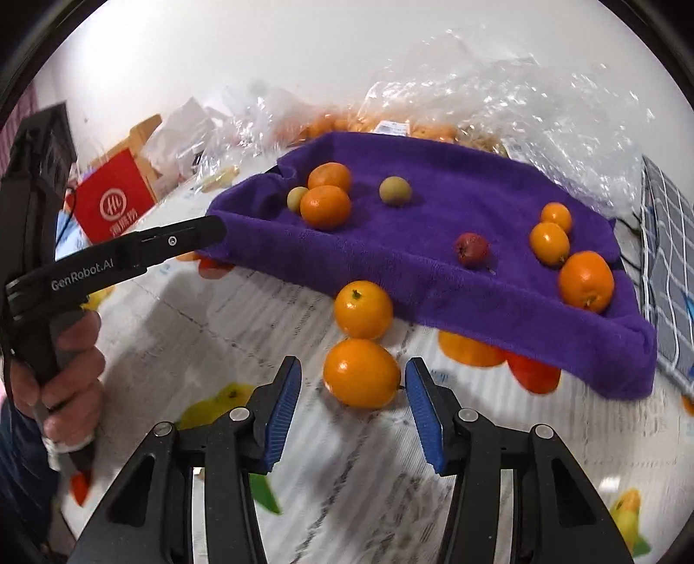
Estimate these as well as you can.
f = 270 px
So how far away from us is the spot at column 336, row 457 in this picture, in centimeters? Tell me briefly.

In this image, the depth of the spot at column 336, row 457 is roughly 10.9cm.

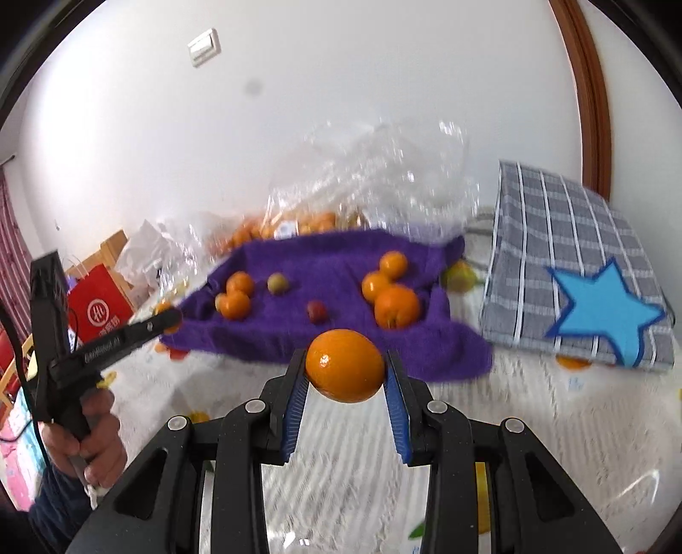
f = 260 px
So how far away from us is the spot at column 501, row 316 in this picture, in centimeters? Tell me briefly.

In this image, the depth of the spot at column 501, row 316 is roughly 20.1cm.

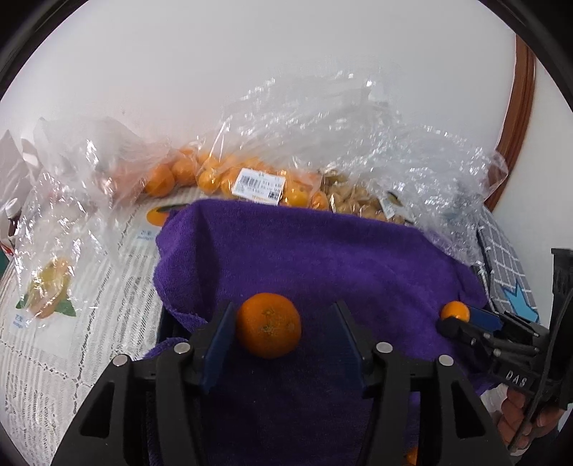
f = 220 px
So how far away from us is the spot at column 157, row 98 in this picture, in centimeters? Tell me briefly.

In this image, the depth of the spot at column 157, row 98 is roughly 23.9cm.

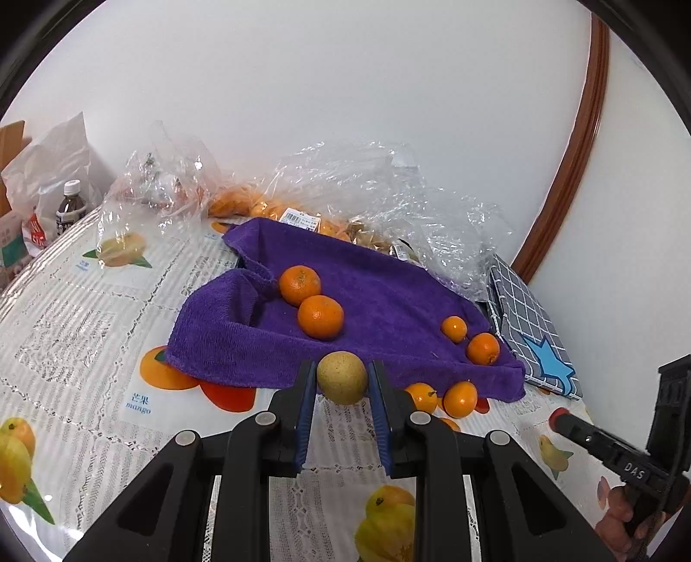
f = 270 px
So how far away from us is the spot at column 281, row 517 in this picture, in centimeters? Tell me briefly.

In this image, the depth of the spot at column 281, row 517 is roughly 10.3cm.

